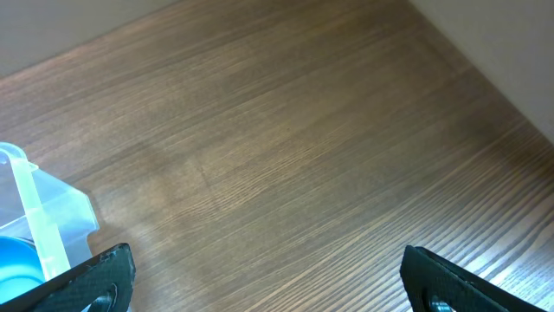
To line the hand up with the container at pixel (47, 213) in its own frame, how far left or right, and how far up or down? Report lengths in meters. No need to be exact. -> 0.22 m left / 0.09 m down.
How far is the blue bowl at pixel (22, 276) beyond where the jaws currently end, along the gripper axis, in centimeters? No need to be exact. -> ~16 cm.
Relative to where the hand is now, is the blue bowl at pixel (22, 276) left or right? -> Left.
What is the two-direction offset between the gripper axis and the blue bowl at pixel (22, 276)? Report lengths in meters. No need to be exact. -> 0.29 m left / 0.19 m down.
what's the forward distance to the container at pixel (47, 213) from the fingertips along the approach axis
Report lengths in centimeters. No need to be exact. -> ~15 cm.
